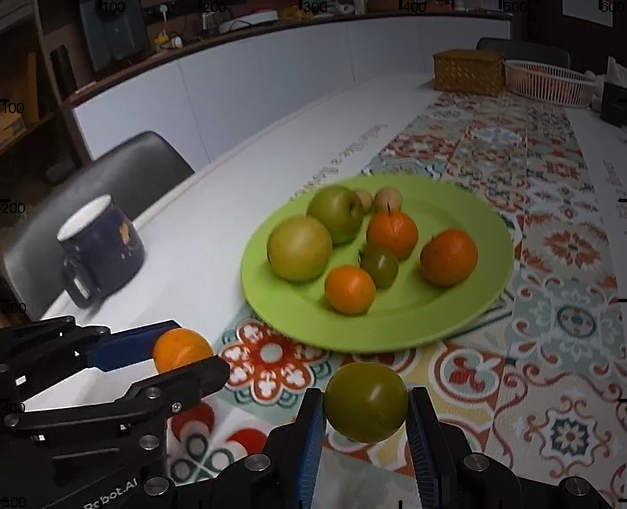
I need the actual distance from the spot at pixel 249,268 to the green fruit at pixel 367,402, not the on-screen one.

7.6 inches.

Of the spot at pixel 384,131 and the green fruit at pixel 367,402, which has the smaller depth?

The green fruit at pixel 367,402.

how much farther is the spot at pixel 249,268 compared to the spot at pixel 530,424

5.2 inches.

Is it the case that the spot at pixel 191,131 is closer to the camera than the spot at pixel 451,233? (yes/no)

No.

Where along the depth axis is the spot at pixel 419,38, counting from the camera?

60.8 inches.

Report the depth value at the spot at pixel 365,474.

5.9 inches.

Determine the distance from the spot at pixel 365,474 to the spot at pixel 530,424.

3.8 inches.

